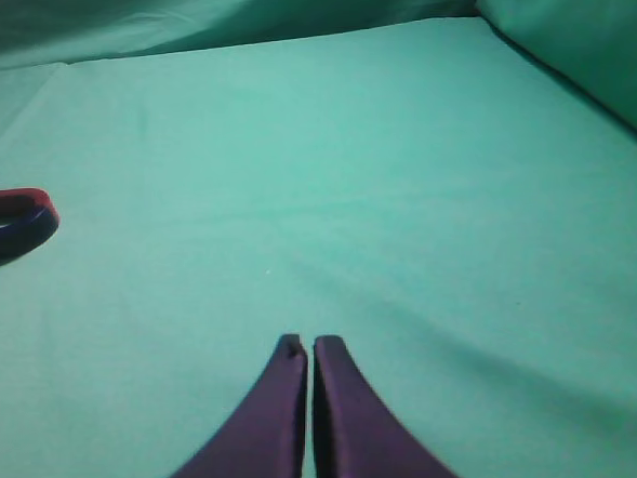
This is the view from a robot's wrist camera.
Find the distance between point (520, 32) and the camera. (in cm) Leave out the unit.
54.8
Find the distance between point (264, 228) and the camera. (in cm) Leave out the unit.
37.0
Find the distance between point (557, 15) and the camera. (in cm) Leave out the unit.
48.0
